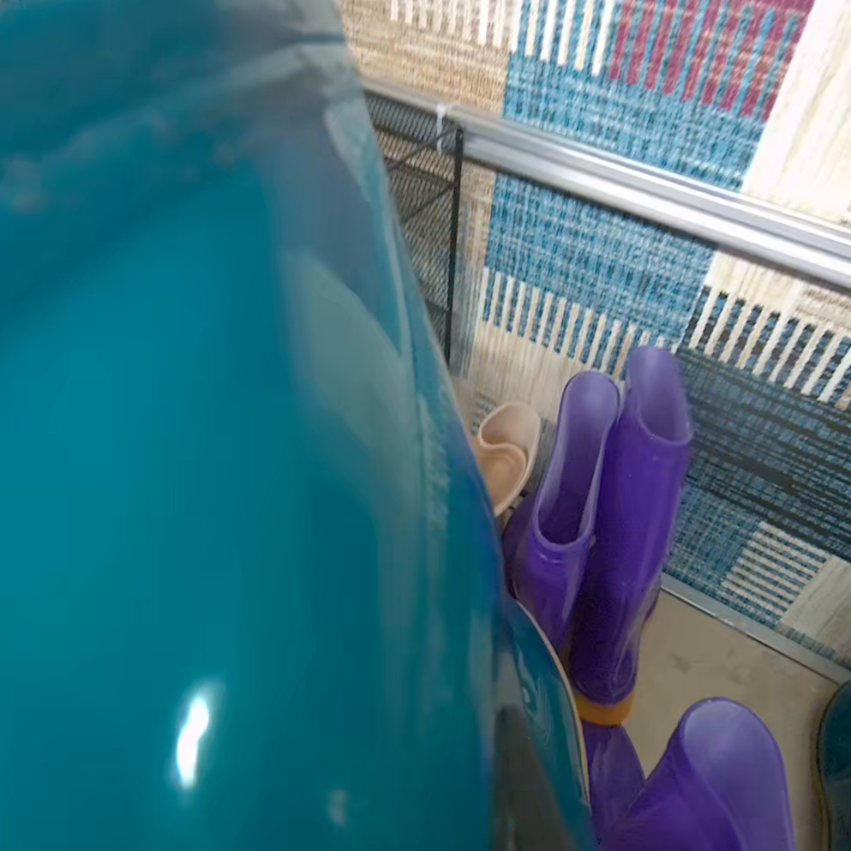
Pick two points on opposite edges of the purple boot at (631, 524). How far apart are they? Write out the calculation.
Actual size ≈ 29.3 cm
Edge pixels: (588, 720), (670, 354)
Size in pixels = √((670 − 588)² + (720 − 354)²) = 375 px
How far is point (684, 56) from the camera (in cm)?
43.0
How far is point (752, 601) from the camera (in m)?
0.658
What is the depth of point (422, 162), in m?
0.549
